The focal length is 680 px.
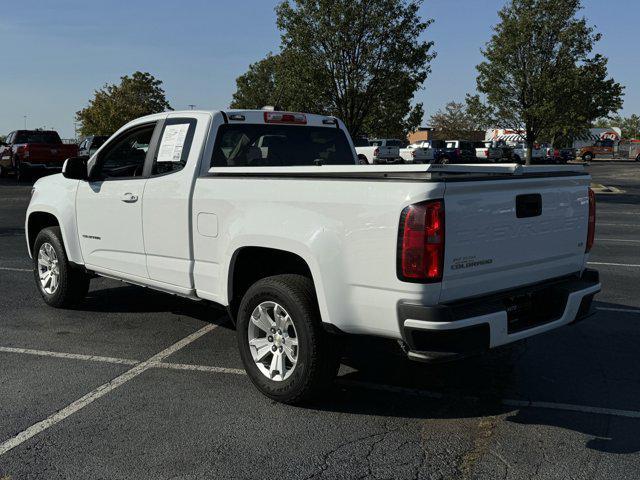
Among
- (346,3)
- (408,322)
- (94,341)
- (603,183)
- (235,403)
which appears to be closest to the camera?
(408,322)

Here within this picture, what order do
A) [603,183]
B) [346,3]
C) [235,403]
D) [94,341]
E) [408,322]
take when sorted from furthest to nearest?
[603,183] > [346,3] > [94,341] > [235,403] > [408,322]

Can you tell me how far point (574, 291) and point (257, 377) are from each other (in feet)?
6.88

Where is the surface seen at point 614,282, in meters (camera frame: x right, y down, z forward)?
(3.44, 0.50, 7.91)

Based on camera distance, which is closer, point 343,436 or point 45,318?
point 343,436

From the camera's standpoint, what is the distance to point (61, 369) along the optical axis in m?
4.95

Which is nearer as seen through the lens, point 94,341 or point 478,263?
point 478,263

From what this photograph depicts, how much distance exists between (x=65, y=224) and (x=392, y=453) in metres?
3.99

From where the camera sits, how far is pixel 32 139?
26.5 m

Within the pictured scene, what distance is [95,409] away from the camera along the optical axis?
13.8 ft

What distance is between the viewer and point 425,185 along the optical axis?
3480 mm

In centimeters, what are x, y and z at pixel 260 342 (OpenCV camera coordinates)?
(-39, 67, 441)

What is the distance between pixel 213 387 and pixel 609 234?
984 cm

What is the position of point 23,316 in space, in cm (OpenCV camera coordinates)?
(-283, 73, 646)

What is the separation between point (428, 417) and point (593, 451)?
0.93 meters

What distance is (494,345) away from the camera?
3744mm

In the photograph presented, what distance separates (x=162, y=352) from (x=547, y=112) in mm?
20150

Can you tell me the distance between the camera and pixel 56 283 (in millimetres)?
6664

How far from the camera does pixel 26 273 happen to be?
856 cm

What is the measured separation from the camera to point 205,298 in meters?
4.91

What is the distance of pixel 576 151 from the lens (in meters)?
63.8

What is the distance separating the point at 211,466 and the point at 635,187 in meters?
26.9

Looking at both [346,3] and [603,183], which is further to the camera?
[603,183]
